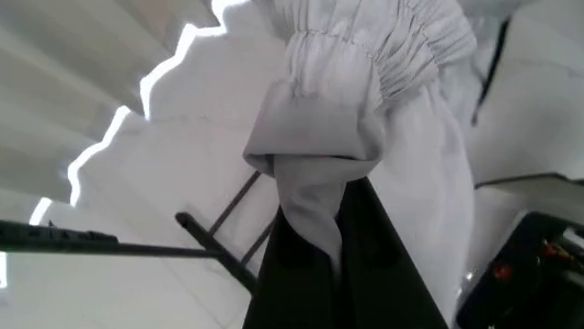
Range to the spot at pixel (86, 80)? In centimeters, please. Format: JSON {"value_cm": 112.4}
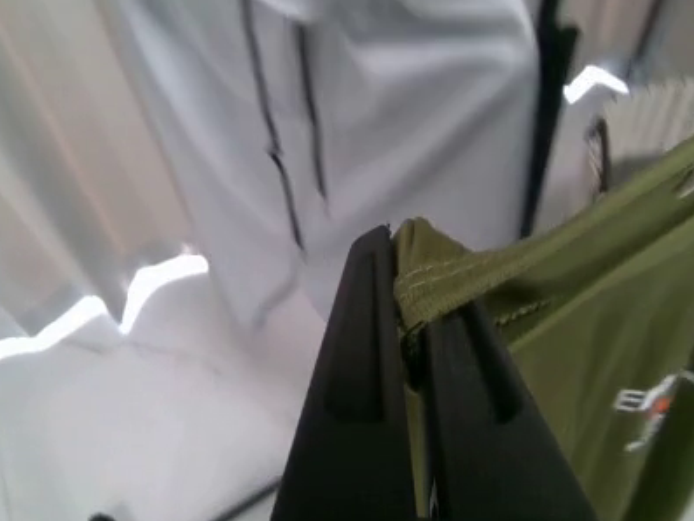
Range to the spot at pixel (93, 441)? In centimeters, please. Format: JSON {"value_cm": 110.5}
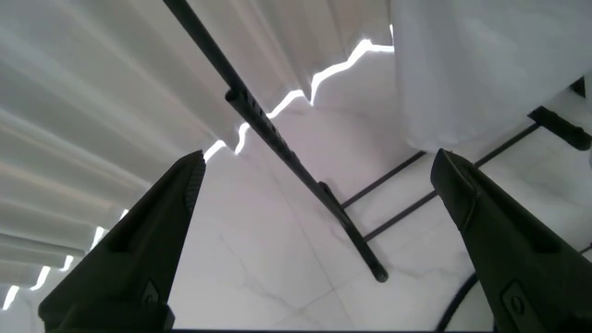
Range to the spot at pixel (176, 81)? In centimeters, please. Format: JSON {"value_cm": 107.4}
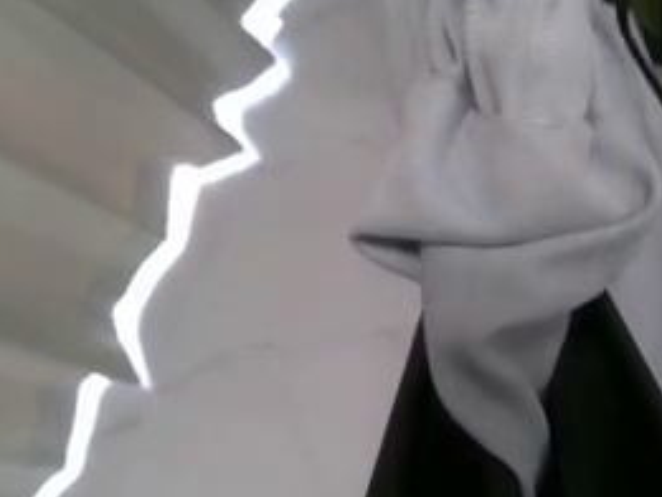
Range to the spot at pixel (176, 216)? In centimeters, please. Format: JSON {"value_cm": 147.4}
